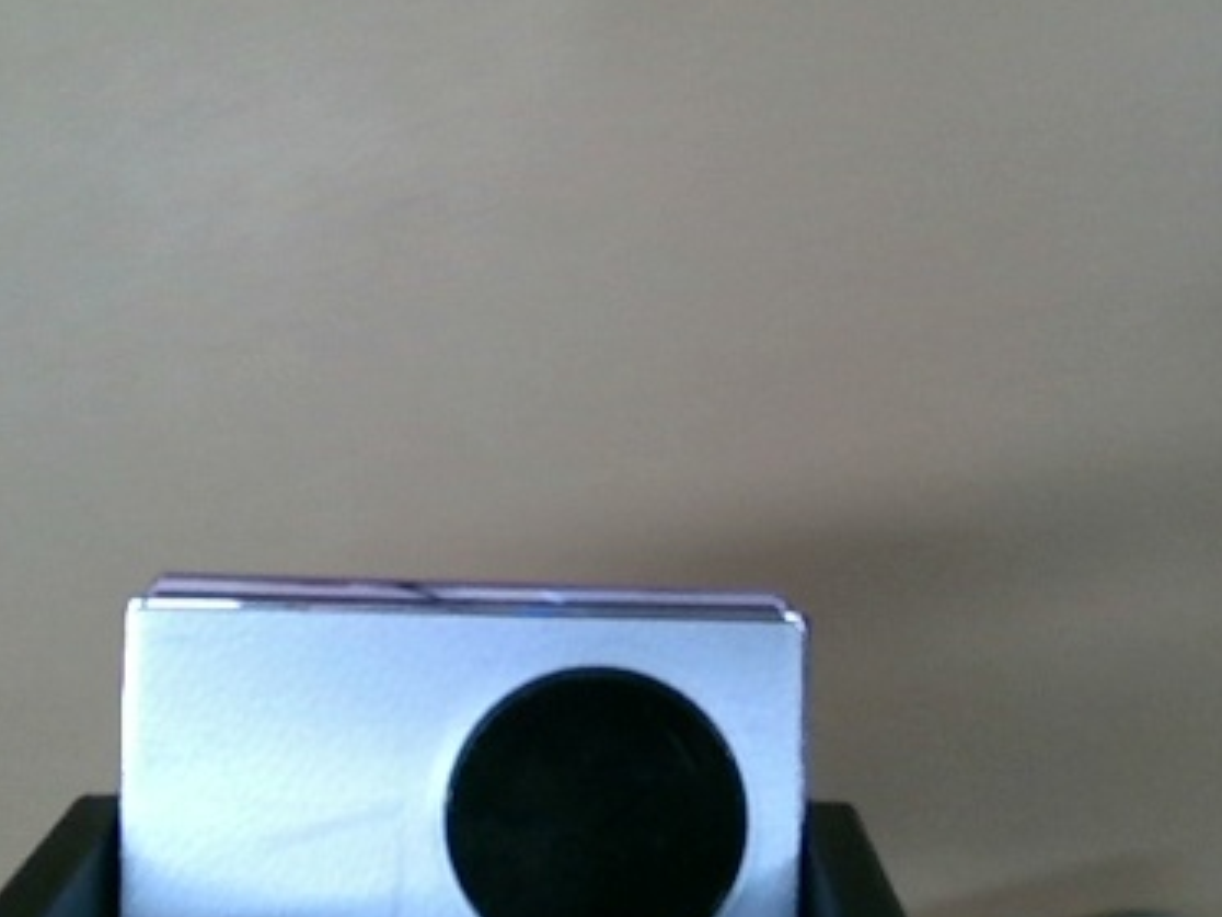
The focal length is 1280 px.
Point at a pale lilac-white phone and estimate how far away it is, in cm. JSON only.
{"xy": [454, 862], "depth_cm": 13.5}
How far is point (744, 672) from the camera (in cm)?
13.7
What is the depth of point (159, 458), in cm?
37.4
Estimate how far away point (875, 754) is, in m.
0.379
